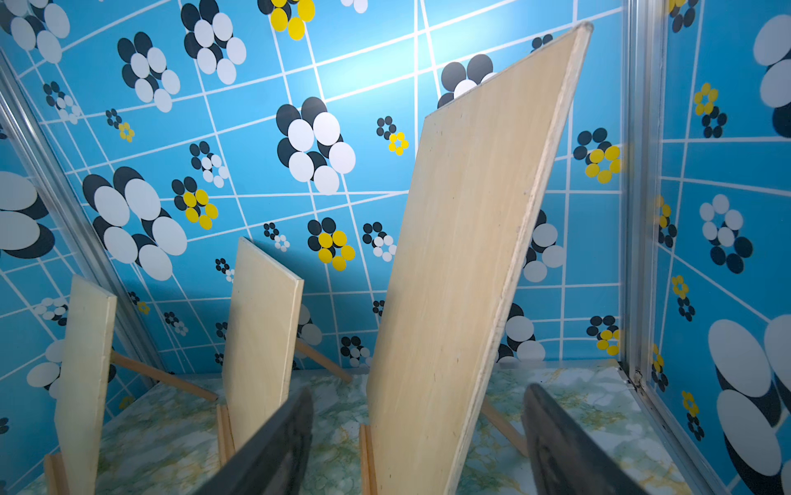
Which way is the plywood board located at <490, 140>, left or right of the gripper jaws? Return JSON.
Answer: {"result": "right"}
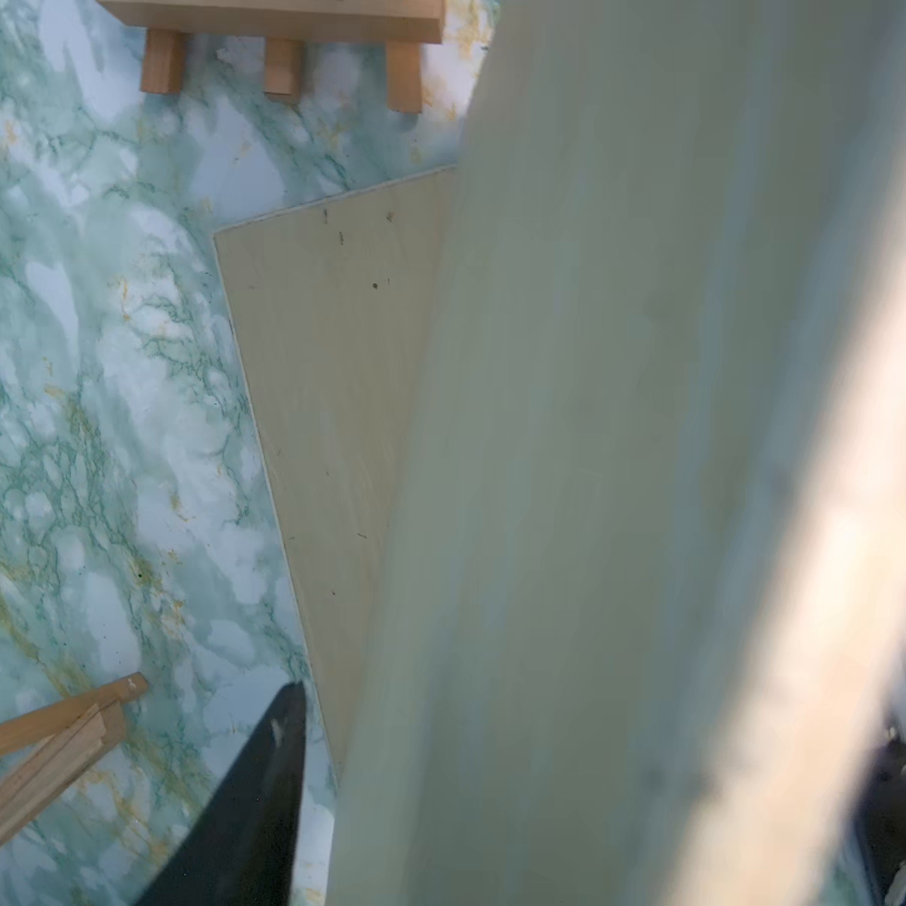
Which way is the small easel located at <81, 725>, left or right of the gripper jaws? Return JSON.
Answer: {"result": "left"}
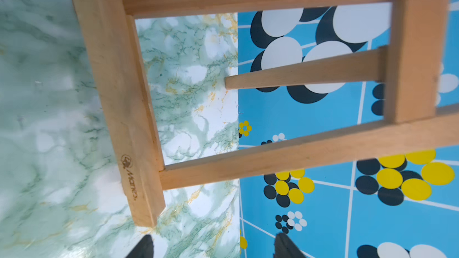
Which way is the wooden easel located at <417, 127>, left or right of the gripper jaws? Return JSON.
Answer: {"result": "right"}
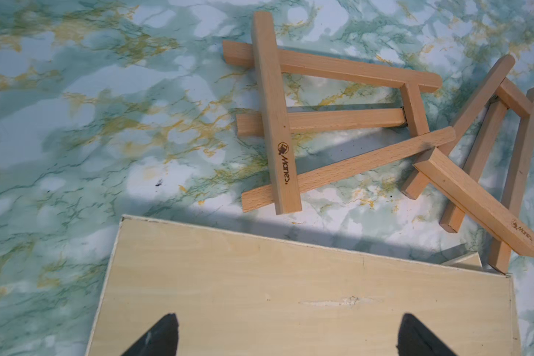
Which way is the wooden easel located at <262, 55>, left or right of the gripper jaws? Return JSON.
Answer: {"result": "left"}
